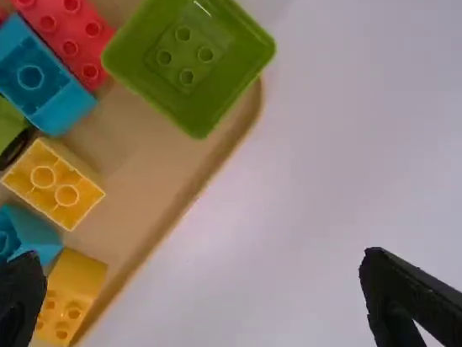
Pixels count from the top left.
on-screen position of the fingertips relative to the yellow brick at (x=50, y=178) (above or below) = below
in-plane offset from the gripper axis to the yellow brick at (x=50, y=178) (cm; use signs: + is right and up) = -8.7, -2.4
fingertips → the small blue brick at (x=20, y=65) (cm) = 14.5
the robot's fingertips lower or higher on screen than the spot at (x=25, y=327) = higher
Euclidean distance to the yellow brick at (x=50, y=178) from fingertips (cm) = 12.6
